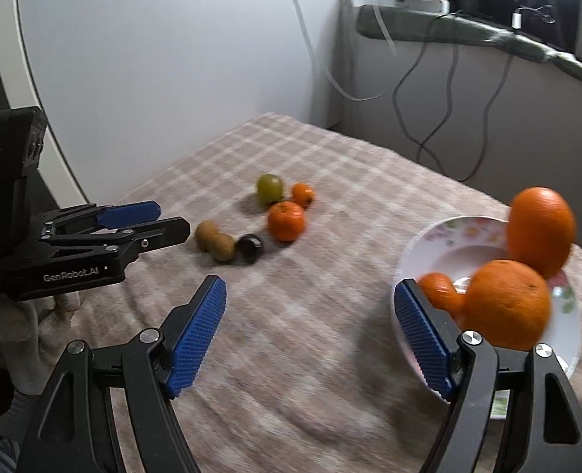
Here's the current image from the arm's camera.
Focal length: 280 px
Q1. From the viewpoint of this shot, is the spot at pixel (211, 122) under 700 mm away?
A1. yes

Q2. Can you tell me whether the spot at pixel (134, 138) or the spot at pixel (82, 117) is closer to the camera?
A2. the spot at pixel (82, 117)

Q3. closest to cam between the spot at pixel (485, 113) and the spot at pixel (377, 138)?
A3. the spot at pixel (485, 113)

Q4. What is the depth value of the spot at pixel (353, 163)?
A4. 339 mm

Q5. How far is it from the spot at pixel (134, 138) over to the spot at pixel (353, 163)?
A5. 316 mm

